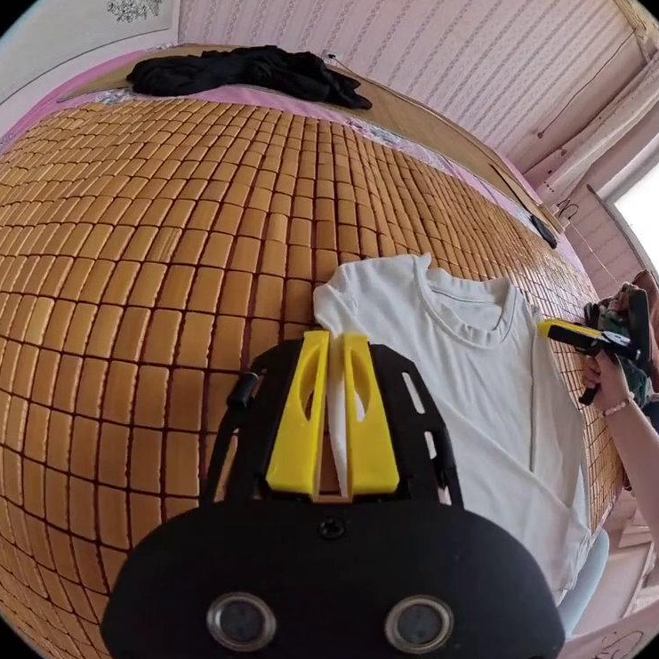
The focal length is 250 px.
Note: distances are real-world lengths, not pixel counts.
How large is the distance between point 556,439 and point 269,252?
0.443 m

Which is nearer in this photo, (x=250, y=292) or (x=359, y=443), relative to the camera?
(x=359, y=443)

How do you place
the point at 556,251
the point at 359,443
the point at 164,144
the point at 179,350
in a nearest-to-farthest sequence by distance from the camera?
the point at 359,443
the point at 179,350
the point at 164,144
the point at 556,251

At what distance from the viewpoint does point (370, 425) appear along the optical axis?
0.246 feet

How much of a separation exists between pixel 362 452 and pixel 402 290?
197 mm

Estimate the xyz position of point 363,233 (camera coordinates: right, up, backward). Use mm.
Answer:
(36, 106, -261)

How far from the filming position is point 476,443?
202 millimetres

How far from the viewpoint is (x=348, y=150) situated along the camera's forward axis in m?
0.354

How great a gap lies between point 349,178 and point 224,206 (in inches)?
7.07

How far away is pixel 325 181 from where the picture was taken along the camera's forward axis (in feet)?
0.947

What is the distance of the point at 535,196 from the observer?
1.037 metres

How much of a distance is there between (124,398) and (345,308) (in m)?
0.176

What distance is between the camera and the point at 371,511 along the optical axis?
0.048 metres

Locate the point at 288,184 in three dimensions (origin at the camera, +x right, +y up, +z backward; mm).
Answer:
(-50, 172, -268)

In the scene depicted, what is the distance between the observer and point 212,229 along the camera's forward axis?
0.674 feet

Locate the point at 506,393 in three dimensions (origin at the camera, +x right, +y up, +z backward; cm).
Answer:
(21.3, -7.8, -25.0)

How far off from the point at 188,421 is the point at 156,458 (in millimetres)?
32

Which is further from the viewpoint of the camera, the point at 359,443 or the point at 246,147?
the point at 246,147

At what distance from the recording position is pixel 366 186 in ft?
1.049

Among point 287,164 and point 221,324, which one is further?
point 287,164

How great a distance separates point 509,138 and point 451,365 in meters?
2.109

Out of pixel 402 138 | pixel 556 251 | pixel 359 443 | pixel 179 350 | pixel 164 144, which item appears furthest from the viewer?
pixel 556 251

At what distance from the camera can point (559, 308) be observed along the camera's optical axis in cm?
45.1
